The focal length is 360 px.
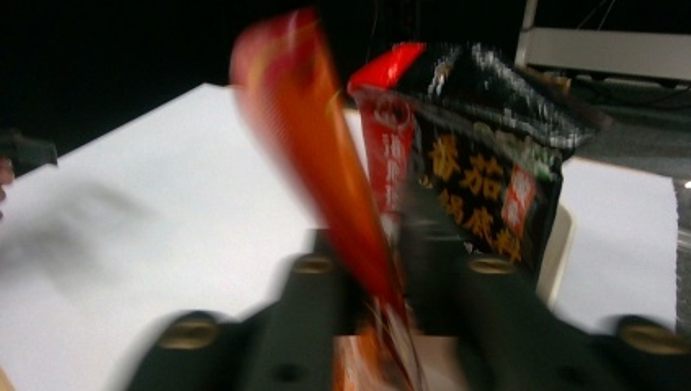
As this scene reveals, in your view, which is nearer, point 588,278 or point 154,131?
point 588,278

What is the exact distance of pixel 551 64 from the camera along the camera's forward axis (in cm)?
150.5

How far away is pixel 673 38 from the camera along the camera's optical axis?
1.236 m

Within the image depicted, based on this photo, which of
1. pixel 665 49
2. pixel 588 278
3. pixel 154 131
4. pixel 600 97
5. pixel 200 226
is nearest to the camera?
pixel 588 278

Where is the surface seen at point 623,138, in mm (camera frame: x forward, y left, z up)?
(1475, -1164, 240)

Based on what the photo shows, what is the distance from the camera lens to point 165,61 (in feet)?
4.412

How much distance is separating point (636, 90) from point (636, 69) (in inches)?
19.33

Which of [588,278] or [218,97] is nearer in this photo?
[588,278]

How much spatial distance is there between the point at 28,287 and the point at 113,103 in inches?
41.49

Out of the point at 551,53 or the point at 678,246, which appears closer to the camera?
the point at 678,246

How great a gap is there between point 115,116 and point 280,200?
1123 mm

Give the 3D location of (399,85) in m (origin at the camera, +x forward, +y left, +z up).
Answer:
(0.188, -0.029, 0.058)

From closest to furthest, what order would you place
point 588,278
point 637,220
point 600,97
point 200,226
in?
point 588,278 < point 637,220 < point 200,226 < point 600,97

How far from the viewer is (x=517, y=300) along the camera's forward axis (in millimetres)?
61

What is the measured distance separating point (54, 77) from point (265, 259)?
45.38 inches

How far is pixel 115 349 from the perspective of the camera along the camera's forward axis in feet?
1.006

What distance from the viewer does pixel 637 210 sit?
34.9 centimetres

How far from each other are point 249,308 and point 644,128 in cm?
185.0

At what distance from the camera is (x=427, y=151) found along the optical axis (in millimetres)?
192

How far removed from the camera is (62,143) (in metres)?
1.133

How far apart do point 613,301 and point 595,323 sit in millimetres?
27

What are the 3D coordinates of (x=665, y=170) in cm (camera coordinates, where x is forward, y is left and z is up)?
(130.1, -118.2, 9.1)

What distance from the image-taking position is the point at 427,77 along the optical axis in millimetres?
178
